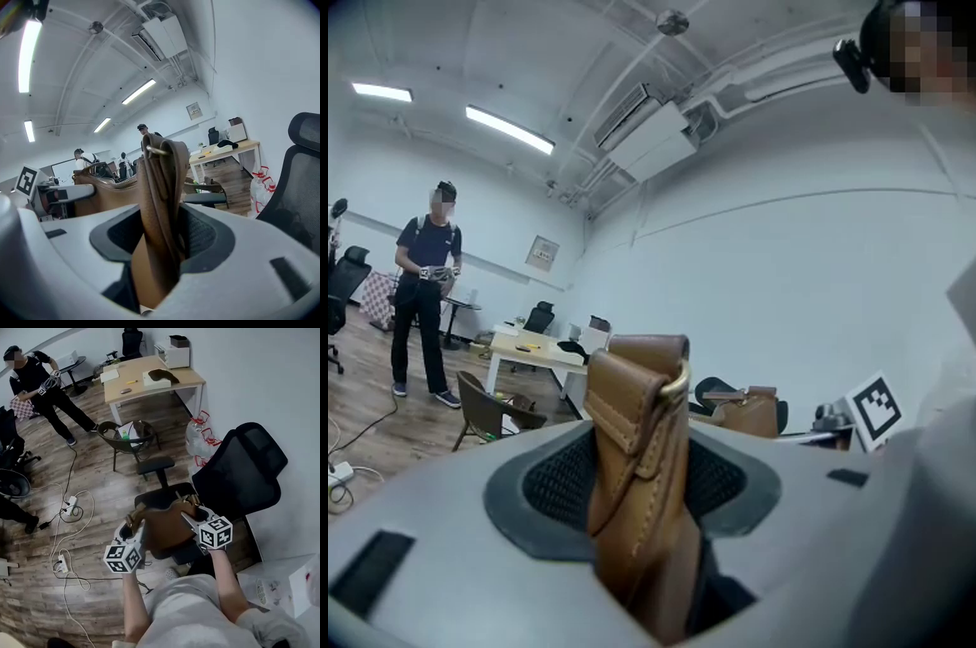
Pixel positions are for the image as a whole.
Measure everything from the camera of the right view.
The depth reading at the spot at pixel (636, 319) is 6 feet.
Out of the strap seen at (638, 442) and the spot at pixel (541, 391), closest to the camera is the strap seen at (638, 442).
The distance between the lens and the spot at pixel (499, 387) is 6 feet.
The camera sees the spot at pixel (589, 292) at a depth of 9 feet.
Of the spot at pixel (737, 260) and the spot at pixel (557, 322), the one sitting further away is the spot at pixel (557, 322).
